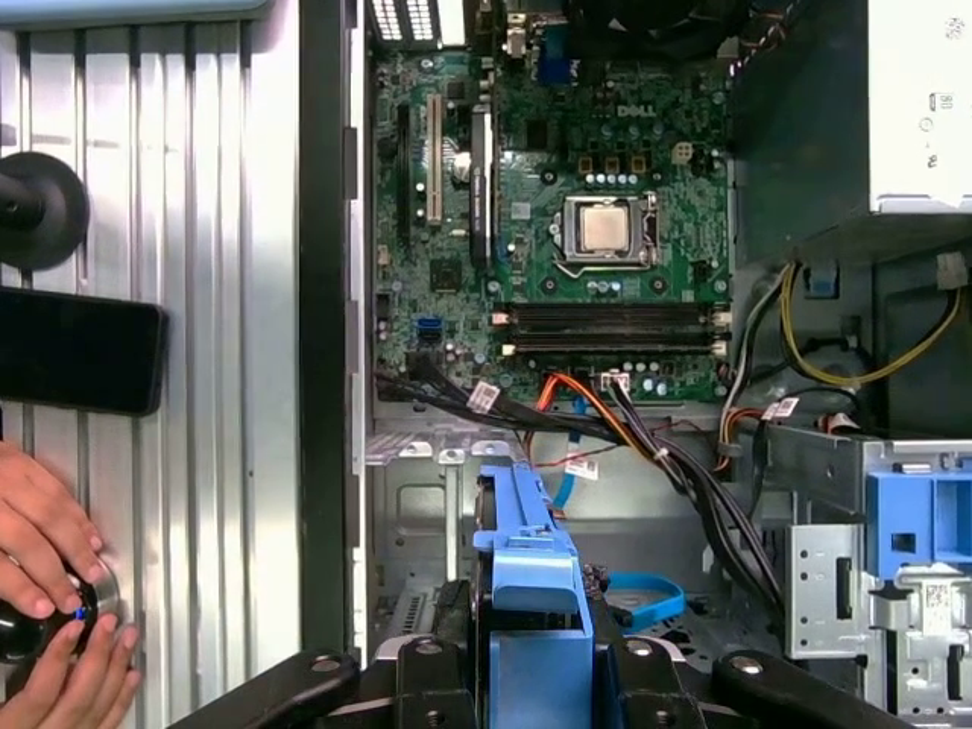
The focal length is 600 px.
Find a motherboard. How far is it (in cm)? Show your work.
Location: (552, 196)
Opposite edges: (374, 227), (728, 227)
Size in the image = 728 - 374 = 354 px
Real size ≈ 24.4 cm
Distance from the camera = focal length × real size / size in the image = 600 × 24.4 / 354 = 41.4 cm
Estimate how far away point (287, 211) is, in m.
0.43
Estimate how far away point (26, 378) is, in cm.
41.9
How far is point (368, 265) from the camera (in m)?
0.39
